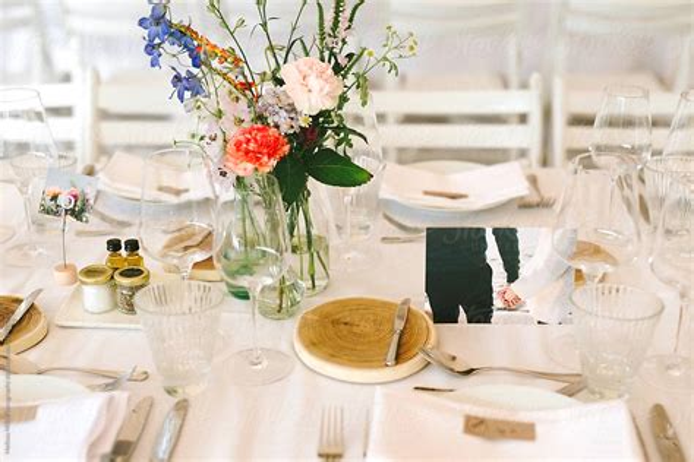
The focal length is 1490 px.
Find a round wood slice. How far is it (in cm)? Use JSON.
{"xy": [360, 339], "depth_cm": 164.2}
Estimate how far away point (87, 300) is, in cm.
171.1
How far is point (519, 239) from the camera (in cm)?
179.3
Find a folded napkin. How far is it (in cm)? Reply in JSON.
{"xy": [454, 183], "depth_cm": 209.1}
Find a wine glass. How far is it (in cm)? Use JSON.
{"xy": [596, 224], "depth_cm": 167.6}
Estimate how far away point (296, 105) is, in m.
1.58
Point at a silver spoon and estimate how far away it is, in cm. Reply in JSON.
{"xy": [473, 370], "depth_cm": 159.4}
